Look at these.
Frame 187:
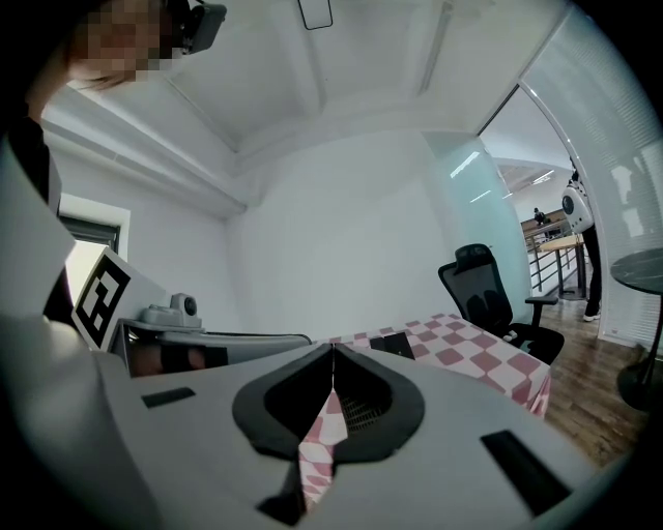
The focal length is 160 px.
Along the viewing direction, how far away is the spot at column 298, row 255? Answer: The camera's distance to the spot at column 298, row 255 comes out to 1.43 metres.
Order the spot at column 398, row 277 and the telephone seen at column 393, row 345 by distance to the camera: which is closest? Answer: Between the spot at column 398, row 277 and the telephone seen at column 393, row 345, the one more in the foreground is the telephone seen at column 393, row 345.
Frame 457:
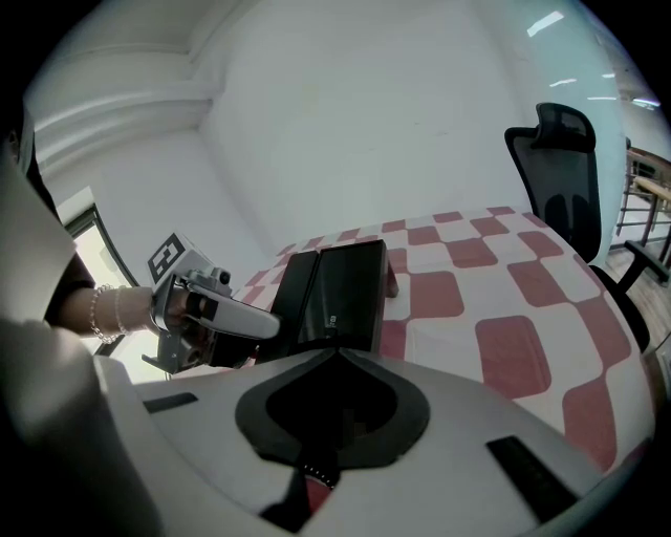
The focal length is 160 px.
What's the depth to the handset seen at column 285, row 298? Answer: Measured from the camera, the handset seen at column 285, row 298 is 0.16 metres away.
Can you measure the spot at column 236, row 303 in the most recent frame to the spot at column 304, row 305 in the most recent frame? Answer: Measured in 3D, the distance from the spot at column 236, row 303 in the most recent frame to the spot at column 304, row 305 in the most recent frame is 0.07 metres.
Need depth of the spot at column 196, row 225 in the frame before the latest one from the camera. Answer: The camera's distance to the spot at column 196, row 225 in the frame before the latest one comes out to 1.18 metres.
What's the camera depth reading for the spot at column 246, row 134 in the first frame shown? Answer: From where the picture was taken, the spot at column 246, row 134 in the first frame shown is about 1.66 metres away.
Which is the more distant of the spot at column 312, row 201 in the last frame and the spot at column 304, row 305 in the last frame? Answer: Comparing the spot at column 312, row 201 in the last frame with the spot at column 304, row 305 in the last frame, the object at greater depth is the spot at column 312, row 201 in the last frame.
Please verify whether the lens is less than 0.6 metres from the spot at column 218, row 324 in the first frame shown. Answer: No.
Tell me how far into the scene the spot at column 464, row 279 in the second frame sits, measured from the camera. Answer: The picture puts the spot at column 464, row 279 in the second frame at a depth of 0.18 metres.
